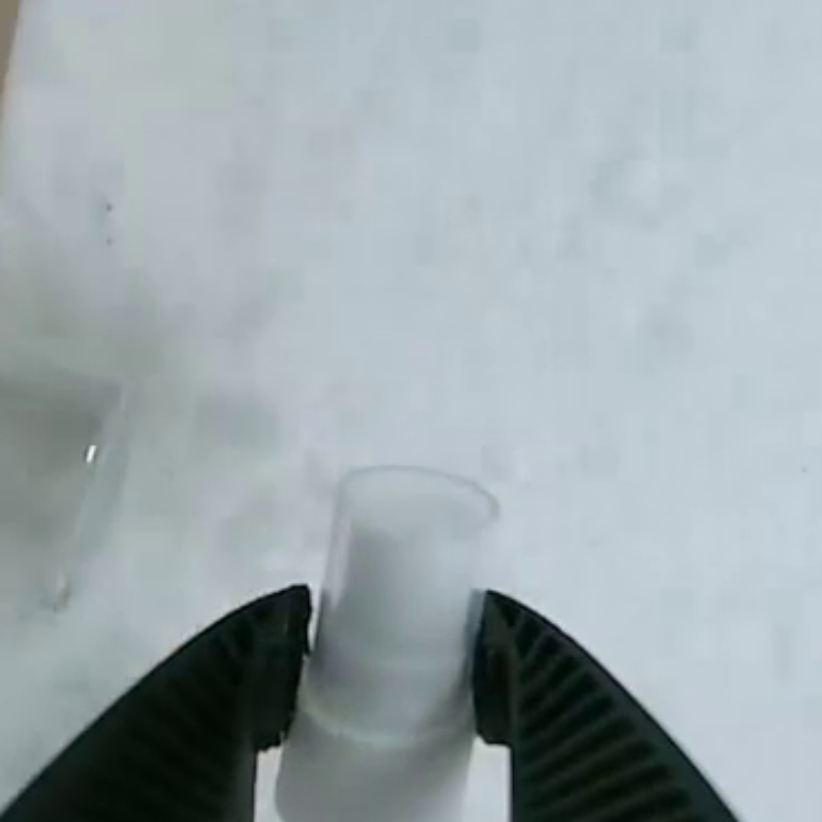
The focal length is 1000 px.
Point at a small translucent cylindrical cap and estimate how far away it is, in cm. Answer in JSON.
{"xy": [382, 734], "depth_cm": 13.3}
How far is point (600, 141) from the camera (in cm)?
20.8
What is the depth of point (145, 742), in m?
0.105
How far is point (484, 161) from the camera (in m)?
0.204
